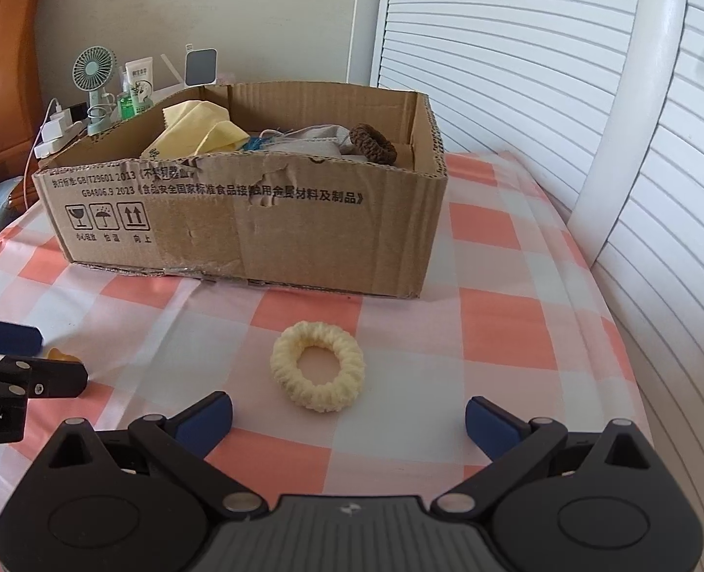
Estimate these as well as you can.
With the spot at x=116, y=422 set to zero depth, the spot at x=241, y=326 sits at 5.1 cm.
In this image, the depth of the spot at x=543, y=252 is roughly 25.9 cm.
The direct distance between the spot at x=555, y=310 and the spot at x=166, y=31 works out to 99.4 cm.
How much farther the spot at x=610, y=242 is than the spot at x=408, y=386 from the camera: 11.0 cm.
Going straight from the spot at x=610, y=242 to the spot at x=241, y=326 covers 31.9 cm.
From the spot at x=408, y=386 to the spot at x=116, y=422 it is 14.0 cm.
